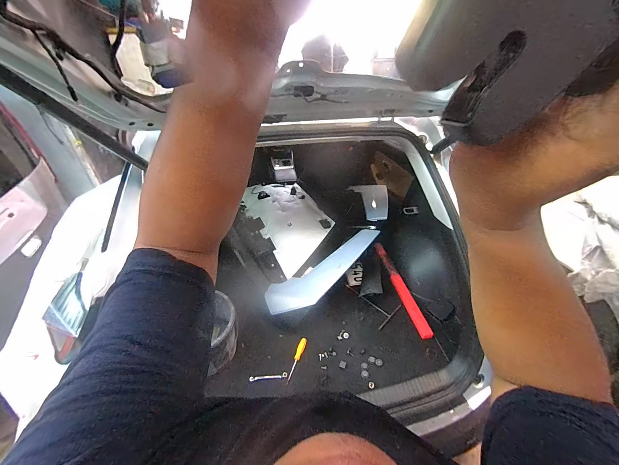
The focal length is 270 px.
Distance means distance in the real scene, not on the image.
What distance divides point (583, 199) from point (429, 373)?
1.207 metres

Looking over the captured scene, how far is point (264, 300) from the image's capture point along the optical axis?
3.741 ft

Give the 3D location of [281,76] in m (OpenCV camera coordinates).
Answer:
(-0.081, -0.454, 0.782)

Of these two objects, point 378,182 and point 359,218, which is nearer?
point 359,218

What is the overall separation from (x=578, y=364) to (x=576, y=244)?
4.848 ft

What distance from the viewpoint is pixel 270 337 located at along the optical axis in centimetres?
106.7

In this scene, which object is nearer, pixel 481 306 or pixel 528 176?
pixel 528 176

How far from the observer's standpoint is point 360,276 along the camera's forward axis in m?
1.325

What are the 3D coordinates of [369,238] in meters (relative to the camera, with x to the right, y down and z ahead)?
(0.273, 0.027, 1.232)

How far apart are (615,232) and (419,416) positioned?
1.212m

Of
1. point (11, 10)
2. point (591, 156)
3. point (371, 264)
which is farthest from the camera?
point (371, 264)

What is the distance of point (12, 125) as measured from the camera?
1558 millimetres

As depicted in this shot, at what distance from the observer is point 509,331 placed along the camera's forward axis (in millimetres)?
274

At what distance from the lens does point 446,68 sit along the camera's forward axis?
0.365 feet

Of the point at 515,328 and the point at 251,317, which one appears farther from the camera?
the point at 251,317

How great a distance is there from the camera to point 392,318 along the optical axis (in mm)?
1152

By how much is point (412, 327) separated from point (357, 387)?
343 millimetres

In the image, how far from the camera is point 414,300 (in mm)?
1202

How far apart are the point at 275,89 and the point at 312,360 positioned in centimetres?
94.1

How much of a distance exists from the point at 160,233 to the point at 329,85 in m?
0.770

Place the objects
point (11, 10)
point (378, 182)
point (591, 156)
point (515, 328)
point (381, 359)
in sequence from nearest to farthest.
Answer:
point (591, 156)
point (515, 328)
point (11, 10)
point (381, 359)
point (378, 182)

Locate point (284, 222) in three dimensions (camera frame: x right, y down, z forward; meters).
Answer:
(-0.146, -0.060, 1.549)

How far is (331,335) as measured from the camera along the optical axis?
1.088 meters
